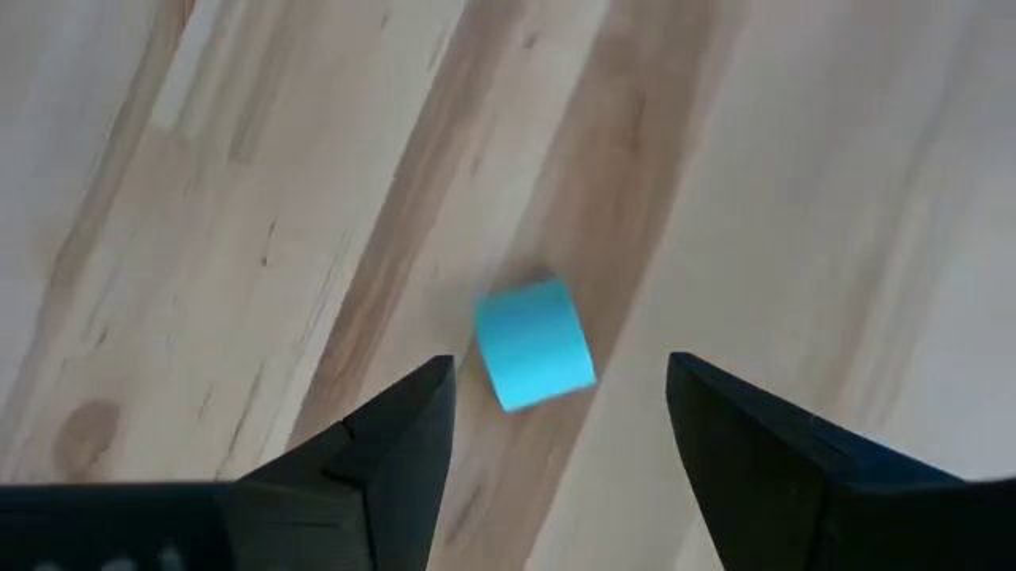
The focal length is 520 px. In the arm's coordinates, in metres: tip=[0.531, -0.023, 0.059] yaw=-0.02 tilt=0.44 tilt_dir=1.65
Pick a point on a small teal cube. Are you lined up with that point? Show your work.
Small teal cube: pixel (534, 344)
Spot straight below the gripper: (560, 361)
Error right in the image ≈ -0.008 m
Error up in the image ≈ 0.005 m
Image right, in the arm's axes = (cos(yaw), sin(yaw)) = (cos(-0.02), sin(-0.02)) = (1.000, -0.020)
Image up, in the arm's axes = (-sin(yaw), cos(yaw)) = (0.020, 1.000)
Move = error right × image right + error up × image up = -0.008 × (1.000, -0.020) + 0.005 × (0.020, 1.000) = (-0.008, 0.005) m
Goal = tip + move = (0.531, -0.023) + (-0.008, 0.005) = (0.523, -0.018) m
Length of the move = √((-0.008)² + 0.005²) = 0.009 m
Lined up (within 0.02 m)? 0.009 < 0.02, so yes
